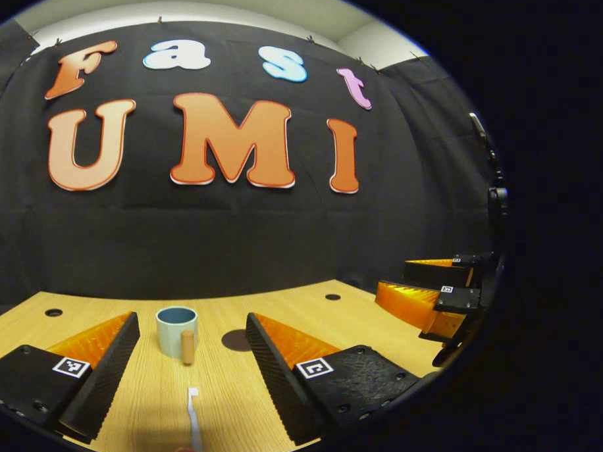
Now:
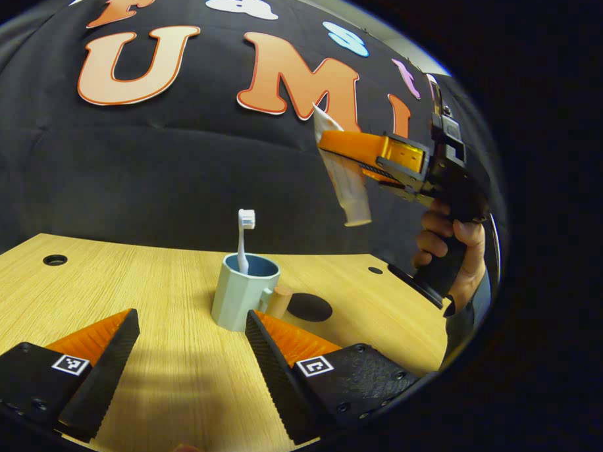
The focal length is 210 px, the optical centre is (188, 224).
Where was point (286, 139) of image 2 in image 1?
[219, 203]
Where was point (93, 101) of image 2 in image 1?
[63, 186]
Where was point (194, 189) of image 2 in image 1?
[151, 254]
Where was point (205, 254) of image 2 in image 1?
[169, 303]
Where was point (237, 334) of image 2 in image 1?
[176, 363]
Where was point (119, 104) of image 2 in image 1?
[83, 190]
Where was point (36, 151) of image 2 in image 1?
[29, 227]
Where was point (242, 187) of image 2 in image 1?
[189, 247]
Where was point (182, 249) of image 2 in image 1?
[152, 300]
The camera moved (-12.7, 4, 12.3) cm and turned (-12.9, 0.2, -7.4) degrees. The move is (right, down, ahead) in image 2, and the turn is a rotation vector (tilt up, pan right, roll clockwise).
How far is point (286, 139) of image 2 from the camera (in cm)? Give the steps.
Match in image 1: (219, 203)
Lens distortion: too large to triangulate
Estimated depth: about 41.7 cm
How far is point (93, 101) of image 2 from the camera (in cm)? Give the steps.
Match in image 1: (63, 186)
Lens distortion: too large to triangulate
Estimated depth: about 39.2 cm
